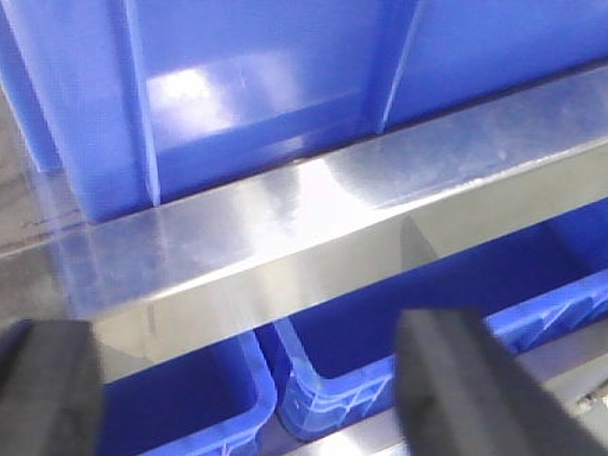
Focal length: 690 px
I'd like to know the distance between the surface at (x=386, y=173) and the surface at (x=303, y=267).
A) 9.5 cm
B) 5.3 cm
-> B
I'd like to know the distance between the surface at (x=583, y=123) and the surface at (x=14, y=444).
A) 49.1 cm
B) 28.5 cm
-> B
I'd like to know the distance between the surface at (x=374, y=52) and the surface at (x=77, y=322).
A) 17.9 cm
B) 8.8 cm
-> A
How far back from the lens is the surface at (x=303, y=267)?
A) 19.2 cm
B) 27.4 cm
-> B
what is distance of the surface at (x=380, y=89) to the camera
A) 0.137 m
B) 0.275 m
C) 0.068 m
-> B
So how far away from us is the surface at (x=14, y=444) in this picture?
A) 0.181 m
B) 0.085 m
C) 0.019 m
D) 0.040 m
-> B
